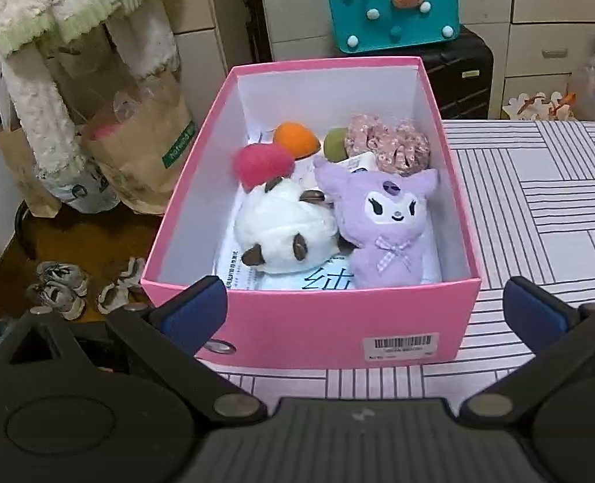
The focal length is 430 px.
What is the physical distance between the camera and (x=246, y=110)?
475mm

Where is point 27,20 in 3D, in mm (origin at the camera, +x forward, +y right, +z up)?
(606, -520, 374)

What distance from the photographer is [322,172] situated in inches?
12.32

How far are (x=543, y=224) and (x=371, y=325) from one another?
23.2cm

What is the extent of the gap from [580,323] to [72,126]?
102.6 cm

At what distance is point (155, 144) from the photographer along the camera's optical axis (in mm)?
1097

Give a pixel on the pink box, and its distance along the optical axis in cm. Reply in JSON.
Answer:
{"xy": [309, 325], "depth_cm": 26.3}

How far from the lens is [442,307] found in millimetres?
239

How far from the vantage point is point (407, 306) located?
239 mm

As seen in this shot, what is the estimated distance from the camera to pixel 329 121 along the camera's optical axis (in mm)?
473

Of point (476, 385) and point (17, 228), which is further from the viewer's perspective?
point (17, 228)

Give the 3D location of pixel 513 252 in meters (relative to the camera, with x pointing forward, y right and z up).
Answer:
(0.358, 0.194, -0.014)

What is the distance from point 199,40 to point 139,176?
0.457 metres

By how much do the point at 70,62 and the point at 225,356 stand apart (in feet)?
4.142

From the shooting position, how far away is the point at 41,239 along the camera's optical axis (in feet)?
4.683

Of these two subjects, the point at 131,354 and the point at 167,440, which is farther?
the point at 131,354

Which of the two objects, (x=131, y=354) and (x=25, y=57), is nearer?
(x=131, y=354)

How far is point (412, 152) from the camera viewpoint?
380 millimetres
